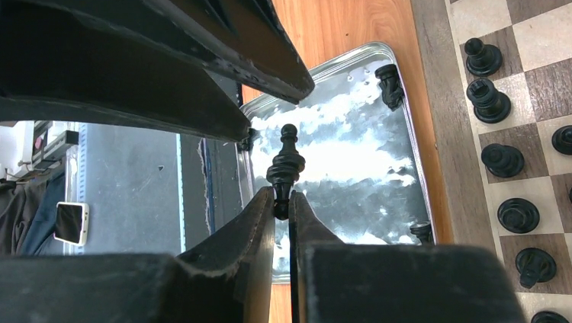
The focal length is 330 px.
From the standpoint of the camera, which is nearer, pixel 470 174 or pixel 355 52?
pixel 470 174

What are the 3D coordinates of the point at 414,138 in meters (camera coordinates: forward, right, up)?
(0.239, 0.095, 0.017)

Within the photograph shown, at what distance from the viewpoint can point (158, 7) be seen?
0.077m

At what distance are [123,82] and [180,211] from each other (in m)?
0.345

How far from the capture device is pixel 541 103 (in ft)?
0.582

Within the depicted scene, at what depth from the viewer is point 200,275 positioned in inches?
1.71

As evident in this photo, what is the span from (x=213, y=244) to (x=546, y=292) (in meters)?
0.184

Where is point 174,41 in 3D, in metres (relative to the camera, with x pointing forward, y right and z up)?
(0.086, -0.029, 0.032)

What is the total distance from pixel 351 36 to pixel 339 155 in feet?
0.361

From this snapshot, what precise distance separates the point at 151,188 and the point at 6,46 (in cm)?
42.1

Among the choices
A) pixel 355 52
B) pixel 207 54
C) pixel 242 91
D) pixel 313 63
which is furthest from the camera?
pixel 242 91

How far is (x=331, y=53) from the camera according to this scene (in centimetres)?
30.6

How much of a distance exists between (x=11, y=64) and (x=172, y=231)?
1.232 feet

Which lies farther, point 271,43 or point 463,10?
point 463,10

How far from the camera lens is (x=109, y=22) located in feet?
0.257

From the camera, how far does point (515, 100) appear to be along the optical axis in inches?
7.31

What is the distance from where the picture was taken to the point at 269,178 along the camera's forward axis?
151 mm

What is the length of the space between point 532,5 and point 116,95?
225mm

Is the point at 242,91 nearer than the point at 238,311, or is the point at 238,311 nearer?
the point at 238,311

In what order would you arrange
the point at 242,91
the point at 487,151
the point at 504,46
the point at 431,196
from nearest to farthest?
1. the point at 487,151
2. the point at 504,46
3. the point at 431,196
4. the point at 242,91

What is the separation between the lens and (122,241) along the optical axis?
0.537m

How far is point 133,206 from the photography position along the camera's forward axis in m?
0.524

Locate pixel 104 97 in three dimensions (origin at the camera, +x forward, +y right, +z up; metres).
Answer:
(0.110, -0.061, 0.021)
